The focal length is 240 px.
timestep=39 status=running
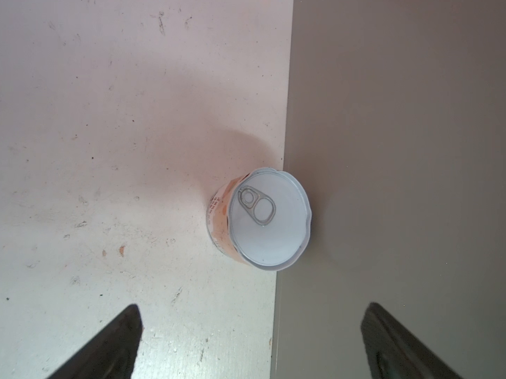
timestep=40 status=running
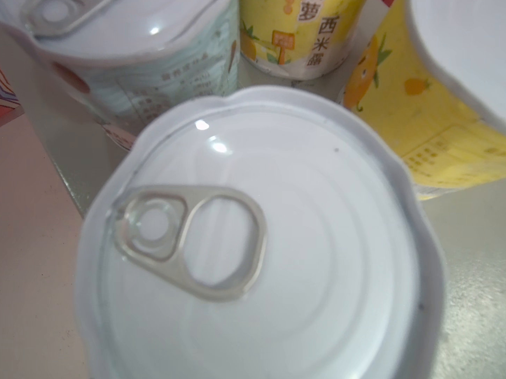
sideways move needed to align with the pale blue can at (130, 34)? 3.2 cm to the left
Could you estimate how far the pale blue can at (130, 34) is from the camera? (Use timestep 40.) 6.5 cm
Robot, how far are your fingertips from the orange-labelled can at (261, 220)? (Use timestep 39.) 9.2 cm
